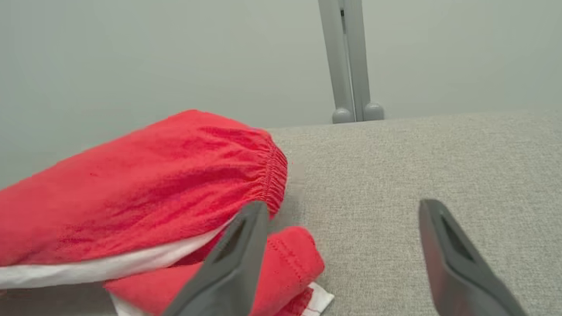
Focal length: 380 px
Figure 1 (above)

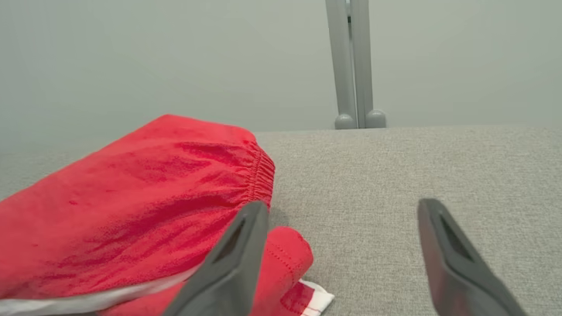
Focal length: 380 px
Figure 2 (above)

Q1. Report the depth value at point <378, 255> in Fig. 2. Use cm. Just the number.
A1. 24.3

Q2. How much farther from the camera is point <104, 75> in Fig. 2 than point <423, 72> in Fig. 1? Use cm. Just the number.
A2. 13.0

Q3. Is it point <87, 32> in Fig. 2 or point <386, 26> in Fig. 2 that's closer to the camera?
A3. point <386, 26> in Fig. 2

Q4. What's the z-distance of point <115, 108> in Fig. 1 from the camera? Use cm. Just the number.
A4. 83.6

